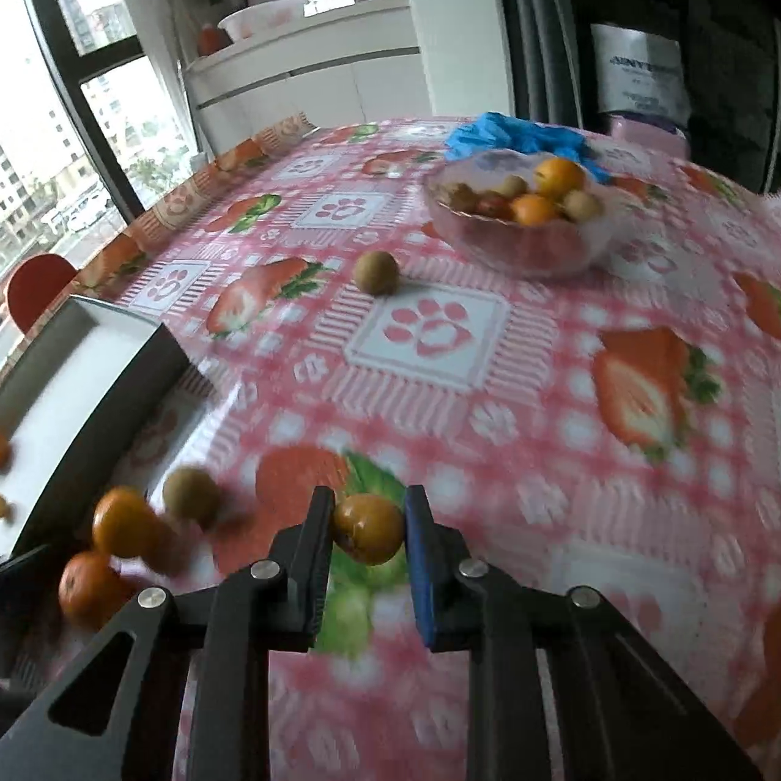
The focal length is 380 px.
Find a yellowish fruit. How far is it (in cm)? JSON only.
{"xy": [377, 271], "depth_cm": 21.0}
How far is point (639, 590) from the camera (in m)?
0.102
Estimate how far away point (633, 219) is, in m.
0.224
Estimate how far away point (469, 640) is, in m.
0.063
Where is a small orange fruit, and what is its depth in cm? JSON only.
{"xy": [529, 208], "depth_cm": 19.0}
